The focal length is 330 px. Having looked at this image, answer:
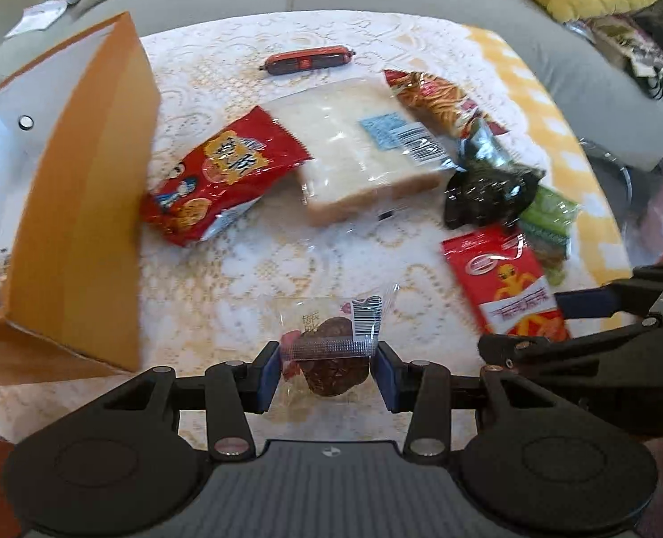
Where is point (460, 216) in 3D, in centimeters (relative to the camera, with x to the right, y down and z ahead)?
(9.0, -3.7, 21.9)

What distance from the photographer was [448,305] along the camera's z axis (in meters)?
0.203

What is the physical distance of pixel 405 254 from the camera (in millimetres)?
218

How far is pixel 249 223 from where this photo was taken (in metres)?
0.227

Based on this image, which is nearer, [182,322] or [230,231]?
[182,322]

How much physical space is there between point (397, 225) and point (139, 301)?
186 millimetres

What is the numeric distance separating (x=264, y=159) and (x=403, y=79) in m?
0.140

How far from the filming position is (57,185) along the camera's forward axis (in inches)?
4.74

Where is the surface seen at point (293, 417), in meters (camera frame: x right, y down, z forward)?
(-0.022, 0.084, 0.175)

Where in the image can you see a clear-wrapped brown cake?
(333, 365)

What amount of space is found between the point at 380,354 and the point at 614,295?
5.52 inches

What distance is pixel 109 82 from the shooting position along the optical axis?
0.173 metres

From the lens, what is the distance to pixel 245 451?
0.060 meters

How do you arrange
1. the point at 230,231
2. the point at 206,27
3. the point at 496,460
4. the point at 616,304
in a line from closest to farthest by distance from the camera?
the point at 496,460 < the point at 616,304 < the point at 230,231 < the point at 206,27

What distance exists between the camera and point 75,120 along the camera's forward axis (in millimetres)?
134

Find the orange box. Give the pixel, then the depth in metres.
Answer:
[83, 204], 0.145 metres

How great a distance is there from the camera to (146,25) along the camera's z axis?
0.421 m

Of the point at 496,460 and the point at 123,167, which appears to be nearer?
the point at 496,460

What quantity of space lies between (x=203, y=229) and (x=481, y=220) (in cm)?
18.6
